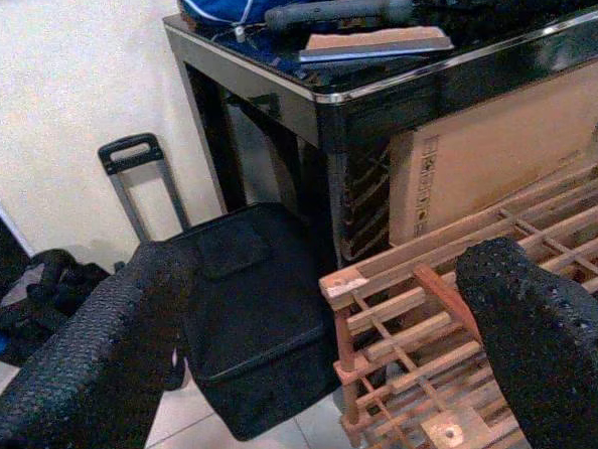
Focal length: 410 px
viewer distance to the surface at 354,410: 65.1cm
deeper object, the surface at 349,103 vs the surface at 257,240: The surface at 257,240
distance from camera to the surface at 230,445: 78.2cm
the surface at 77,292 z-depth: 84.5cm
